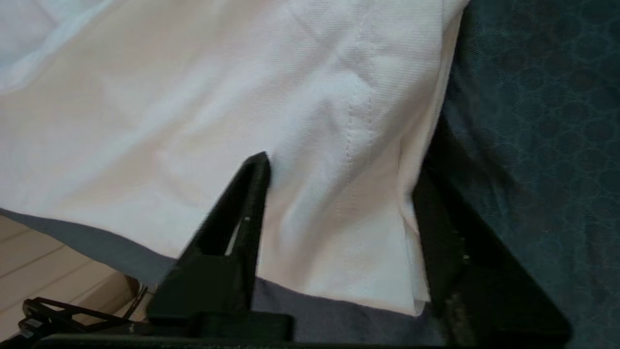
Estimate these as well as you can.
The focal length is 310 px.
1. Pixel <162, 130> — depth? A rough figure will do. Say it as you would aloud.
sixteen centimetres
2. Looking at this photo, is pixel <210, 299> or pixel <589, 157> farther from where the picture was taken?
pixel <589, 157>
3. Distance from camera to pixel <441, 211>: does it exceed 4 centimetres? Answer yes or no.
yes
